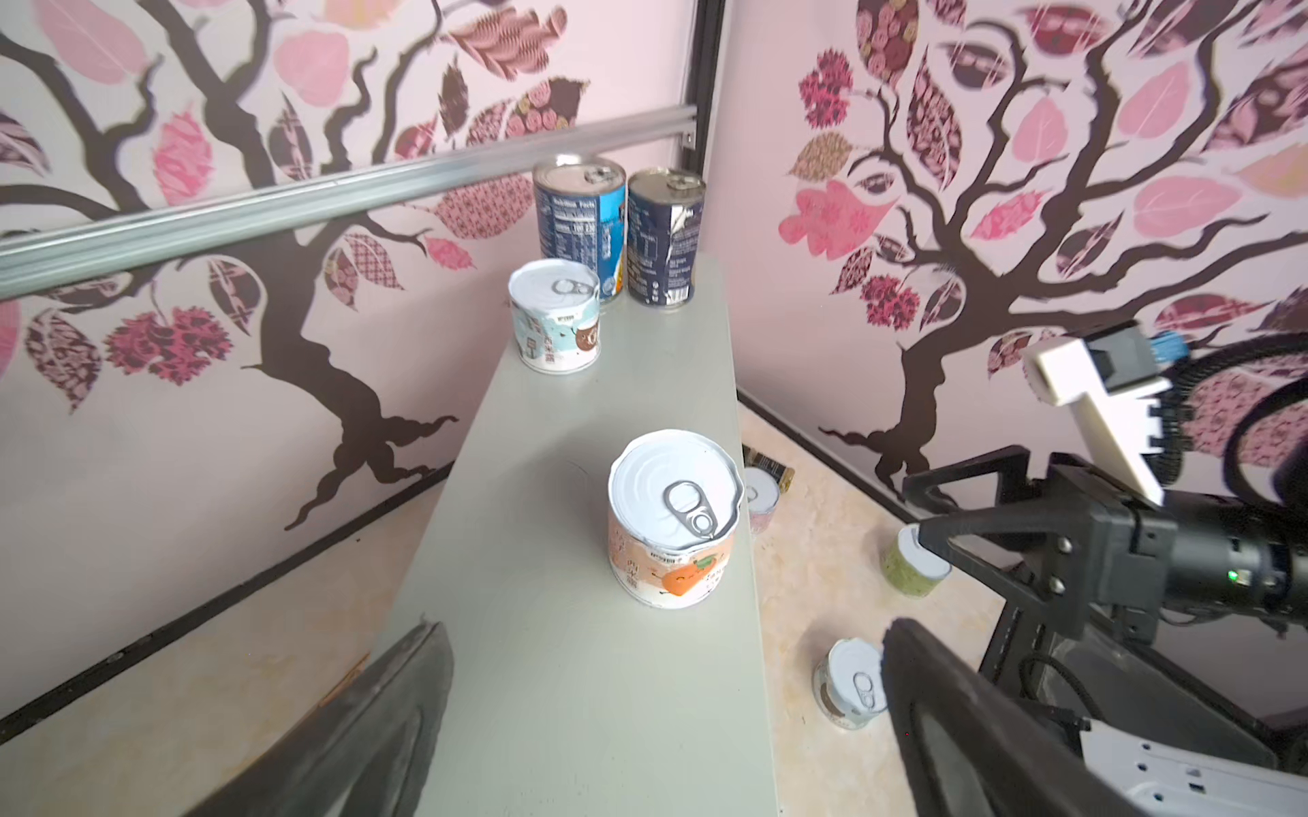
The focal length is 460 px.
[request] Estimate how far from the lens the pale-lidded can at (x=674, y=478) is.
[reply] 25.7 cm
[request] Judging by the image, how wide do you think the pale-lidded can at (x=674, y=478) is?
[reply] 6.8 cm
